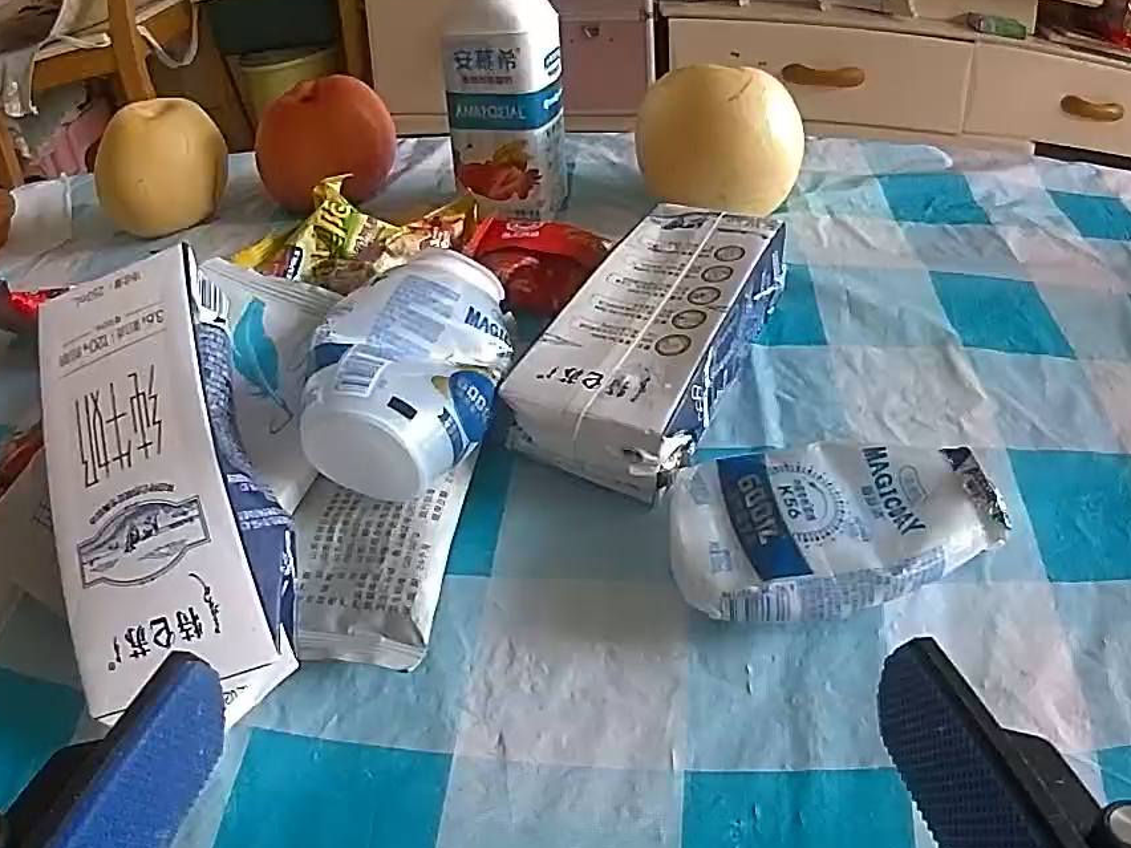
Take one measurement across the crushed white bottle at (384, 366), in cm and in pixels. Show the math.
Physical size ≈ 5.6 cm
Edges: (315, 343), (493, 404)
Size in the image = sqrt((493 - 315)^2 + (404 - 343)^2) = 188 px
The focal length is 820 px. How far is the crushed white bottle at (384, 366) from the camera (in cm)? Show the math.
Depth = focal length * physical size / size in the image = 820 * 5.6 / 188 = 24.4 cm
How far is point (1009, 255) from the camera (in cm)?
34.9
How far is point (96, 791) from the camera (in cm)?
7.4
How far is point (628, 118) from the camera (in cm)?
139.5
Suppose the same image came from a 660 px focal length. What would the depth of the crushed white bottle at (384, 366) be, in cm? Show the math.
Depth = focal length * physical size / size in the image = 660 * 5.6 / 188 = 19.7 cm
